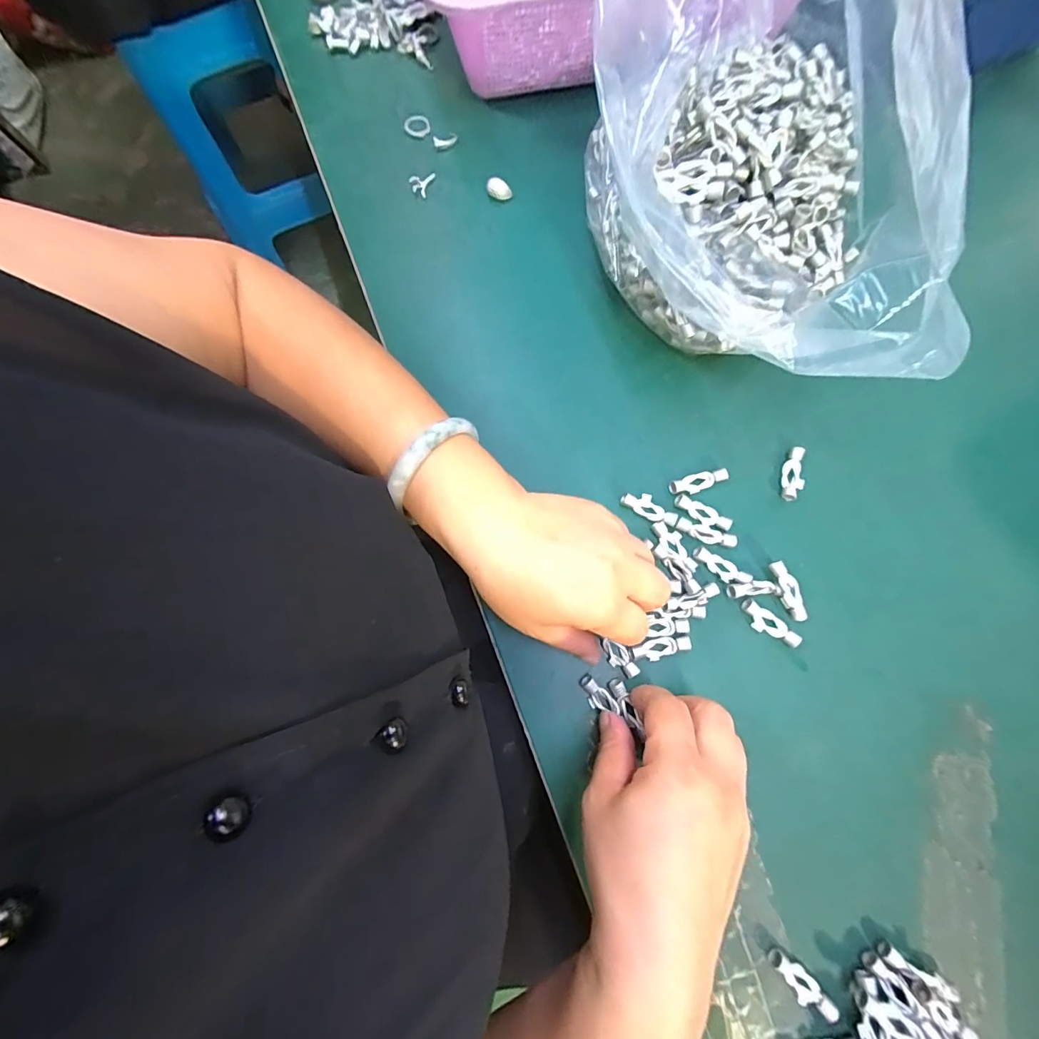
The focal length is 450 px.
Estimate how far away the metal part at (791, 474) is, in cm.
30.1
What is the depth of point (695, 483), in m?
0.297
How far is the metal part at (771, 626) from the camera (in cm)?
27.9
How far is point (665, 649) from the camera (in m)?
0.277
